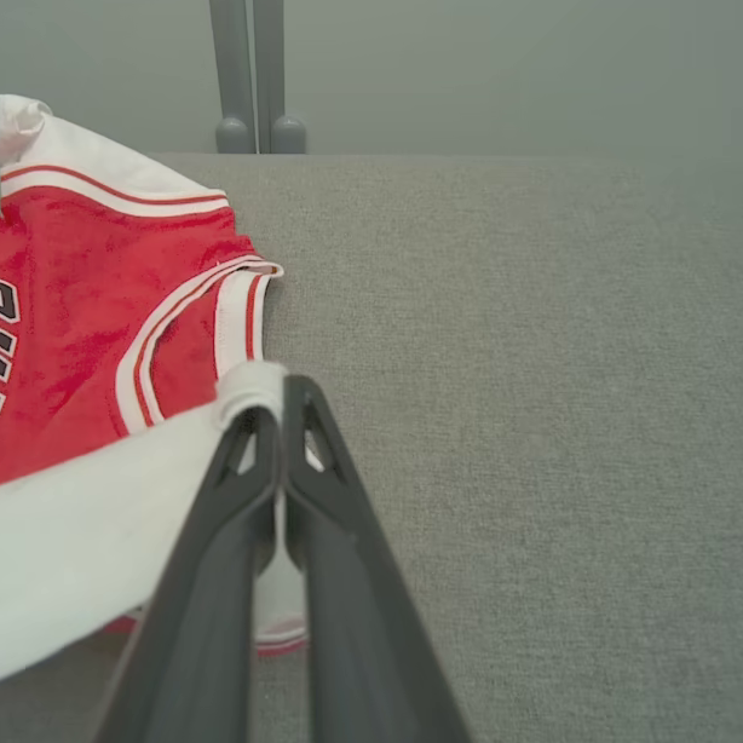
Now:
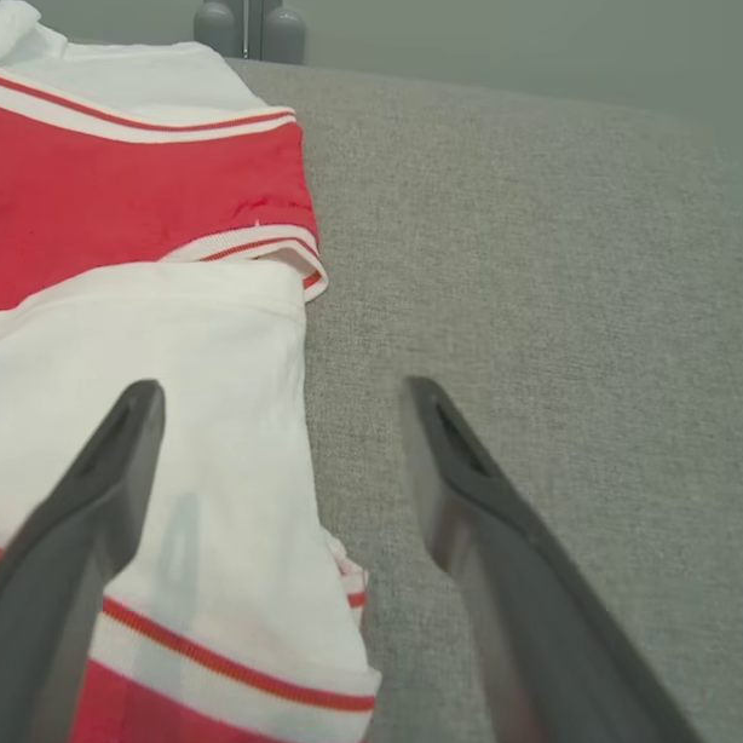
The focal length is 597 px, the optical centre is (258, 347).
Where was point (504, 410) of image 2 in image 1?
[475, 348]
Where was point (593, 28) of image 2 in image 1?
[537, 103]
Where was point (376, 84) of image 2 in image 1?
[366, 159]
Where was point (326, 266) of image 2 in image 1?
[345, 274]
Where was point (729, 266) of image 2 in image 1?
[631, 249]
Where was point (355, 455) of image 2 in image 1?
[378, 382]
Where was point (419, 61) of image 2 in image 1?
[400, 144]
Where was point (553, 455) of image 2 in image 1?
[512, 372]
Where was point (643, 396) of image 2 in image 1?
[572, 333]
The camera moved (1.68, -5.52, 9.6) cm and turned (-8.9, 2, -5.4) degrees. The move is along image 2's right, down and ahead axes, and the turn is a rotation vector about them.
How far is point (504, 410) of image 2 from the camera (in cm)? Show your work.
In image 1: (475, 348)
Lens distortion: small
With the camera's turn undone = (475, 348) rotated by (8.9, -2, 5.4) degrees = (457, 275)
Shift in y = 275 - 410 = -135 px
Pixels from centre = 275 - 347 = -72 px
Depth = (focal length · move down - pixels from centre · move ahead) / shift = (597 · (-5.52) - (-72) · 9.6) / (-135) = (-3295.44 - (-691.2)) / (-135) = -2604.24 / (-135) = 19.3 cm
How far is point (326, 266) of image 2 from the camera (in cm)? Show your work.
In image 1: (345, 274)
Lens distortion: small
With the camera's turn undone = (345, 274) rotated by (8.9, -2, 5.4) degrees = (337, 186)
Shift in y = 186 - 266 = -80 px
Pixels from centre = 186 - 347 = -161 px
Depth = (focal length · move down - pixels from centre · move ahead) / shift = (597 · (-5.52) - (-161) · 9.6) / (-80) = (-3295.44 - (-1545.6)) / (-80) = -1749.84 / (-80) = 21.9 cm
